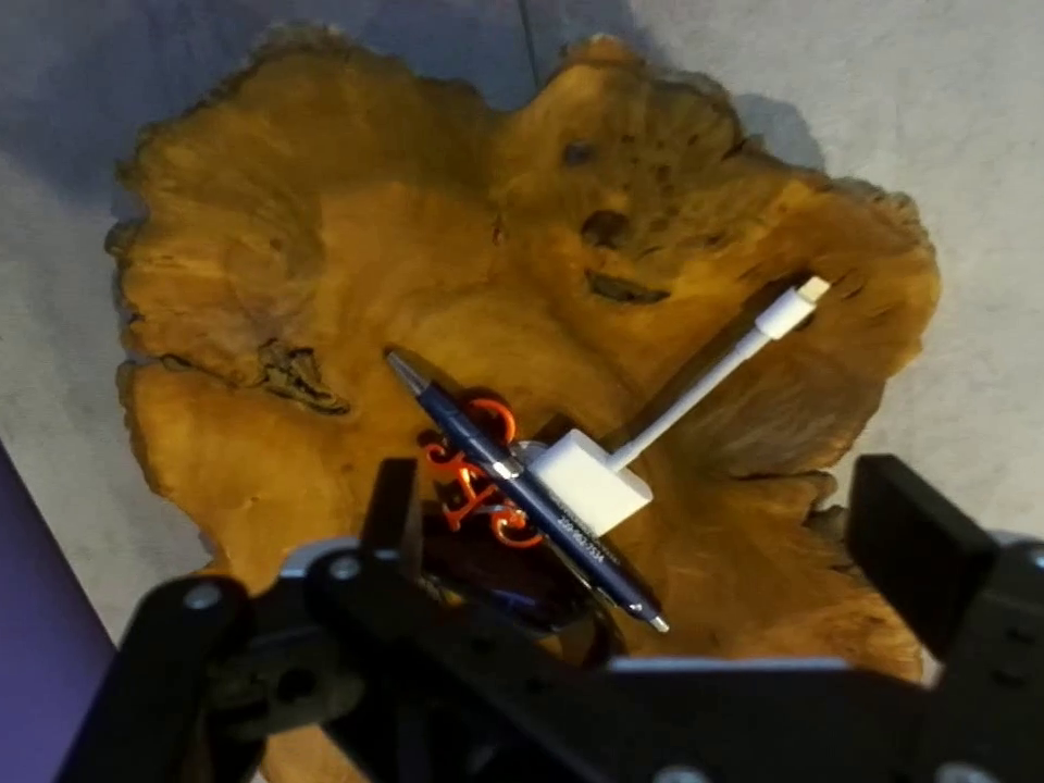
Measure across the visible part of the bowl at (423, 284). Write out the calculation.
Physical span ≈ 21.8 cm
Edges: (118, 301), (901, 370)
Apparent span = √((901 − 118)² + (370 − 301)²) = 786 px
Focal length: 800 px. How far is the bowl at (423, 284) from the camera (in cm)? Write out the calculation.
Distance = focal length × physical span / apparent span = 800 × 21.8 / 786 = 22.2 cm
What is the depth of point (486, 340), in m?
0.254
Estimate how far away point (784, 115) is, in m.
0.238
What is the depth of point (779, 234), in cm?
20.9
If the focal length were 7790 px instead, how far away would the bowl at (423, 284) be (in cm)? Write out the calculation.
Distance = focal length × physical span / apparent span = 7790 × 21.8 / 786 = 216.1 cm
